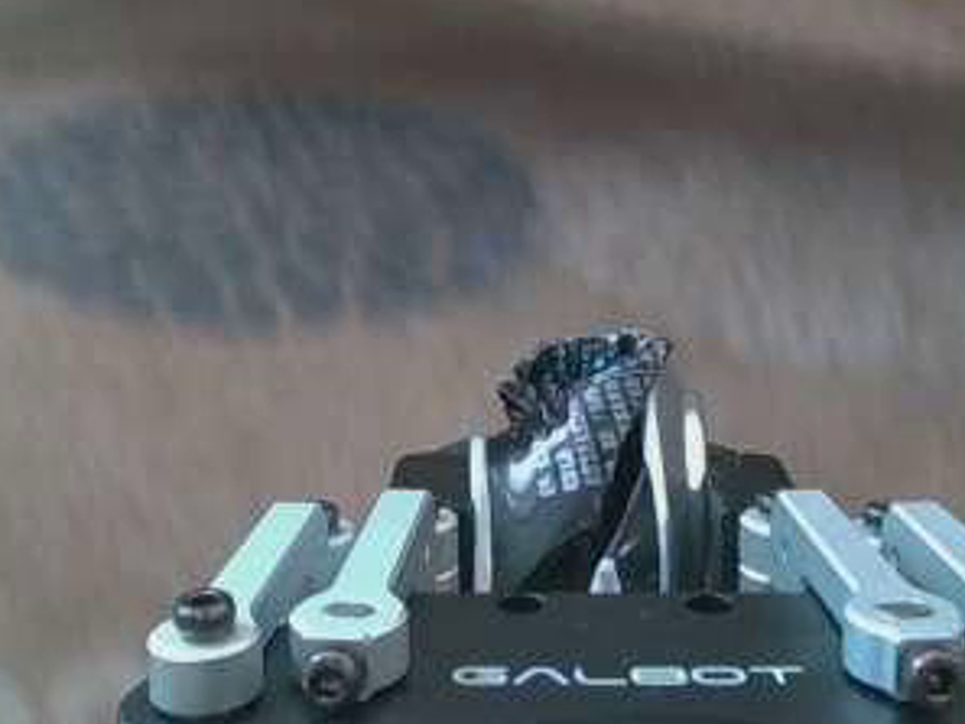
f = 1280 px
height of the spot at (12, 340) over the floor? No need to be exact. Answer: ~0 cm
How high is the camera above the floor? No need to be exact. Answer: ~34 cm
